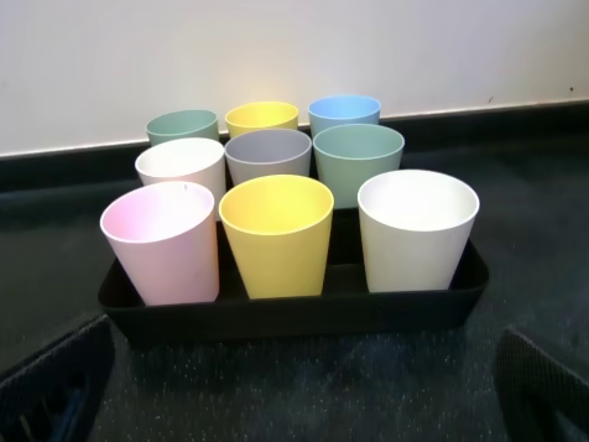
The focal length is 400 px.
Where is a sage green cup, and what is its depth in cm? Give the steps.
Pixel: (366, 162)
Opposite edges: (318, 170), (400, 158)
Apparent span = sqrt((400 - 318)**2 + (170 - 158)**2) = 83 px
Actual span ~ 6.7 cm
Depth = focal length * actual span / apparent span = 400 * 6.7 / 83 = 32.3 cm
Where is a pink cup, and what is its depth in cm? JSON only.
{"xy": [157, 219], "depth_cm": 31.2}
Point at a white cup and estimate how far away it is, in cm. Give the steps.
Pixel: (418, 204)
Opposite edges: (417, 170), (423, 290)
Apparent span = sqrt((423 - 417)**2 + (290 - 170)**2) = 120 px
Actual span ~ 8.3 cm
Depth = focal length * actual span / apparent span = 400 * 8.3 / 120 = 27.7 cm
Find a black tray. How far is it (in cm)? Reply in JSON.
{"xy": [347, 311], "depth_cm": 26.8}
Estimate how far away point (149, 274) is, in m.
0.263
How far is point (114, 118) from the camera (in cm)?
46.4
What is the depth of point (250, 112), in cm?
42.4
